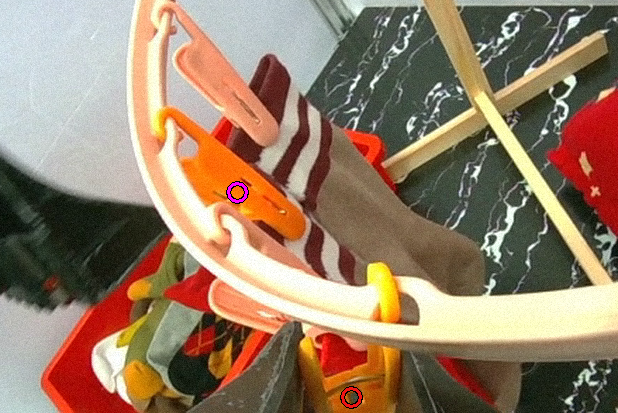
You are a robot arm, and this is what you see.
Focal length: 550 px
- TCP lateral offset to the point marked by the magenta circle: left by 4 cm
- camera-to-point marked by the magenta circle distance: 17 cm
